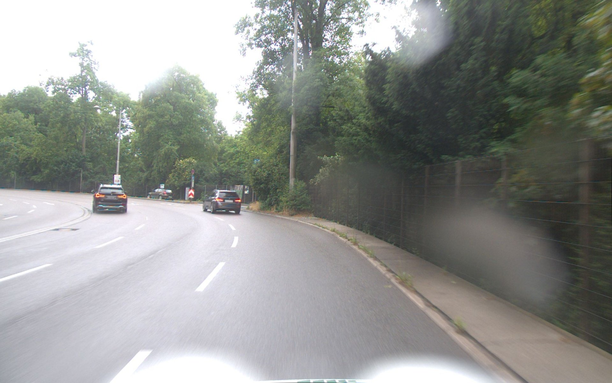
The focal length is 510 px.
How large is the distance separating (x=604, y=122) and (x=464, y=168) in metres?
4.00

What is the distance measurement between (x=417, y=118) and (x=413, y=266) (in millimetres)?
3068

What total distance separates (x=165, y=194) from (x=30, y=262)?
176ft

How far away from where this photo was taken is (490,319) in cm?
580

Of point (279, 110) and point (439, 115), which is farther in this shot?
point (279, 110)

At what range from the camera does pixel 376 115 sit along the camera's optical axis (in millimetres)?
12307

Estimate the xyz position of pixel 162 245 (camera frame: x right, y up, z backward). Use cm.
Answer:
(-397, -146, -1377)

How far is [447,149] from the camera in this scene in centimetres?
1102

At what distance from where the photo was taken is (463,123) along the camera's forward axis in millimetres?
10369

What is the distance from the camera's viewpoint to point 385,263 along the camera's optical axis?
34.1ft

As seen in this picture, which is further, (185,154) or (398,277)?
(185,154)

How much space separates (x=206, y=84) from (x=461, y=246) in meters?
71.8

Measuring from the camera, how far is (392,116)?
1165 cm

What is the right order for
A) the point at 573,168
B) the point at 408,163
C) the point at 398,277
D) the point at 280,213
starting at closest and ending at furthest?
1. the point at 573,168
2. the point at 398,277
3. the point at 408,163
4. the point at 280,213

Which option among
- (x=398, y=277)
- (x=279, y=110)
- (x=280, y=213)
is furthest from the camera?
(x=279, y=110)

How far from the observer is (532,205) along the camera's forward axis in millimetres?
6424

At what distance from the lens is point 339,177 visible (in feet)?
85.1

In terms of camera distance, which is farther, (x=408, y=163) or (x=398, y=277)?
(x=408, y=163)

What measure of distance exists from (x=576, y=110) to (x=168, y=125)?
229 ft

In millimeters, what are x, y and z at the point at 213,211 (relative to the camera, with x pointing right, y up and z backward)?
(-6049, -1362, -31901)

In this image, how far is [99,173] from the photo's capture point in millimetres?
79995

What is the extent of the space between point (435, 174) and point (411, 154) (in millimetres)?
777

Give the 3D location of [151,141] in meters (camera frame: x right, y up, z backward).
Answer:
(-22.35, 6.29, -71.93)
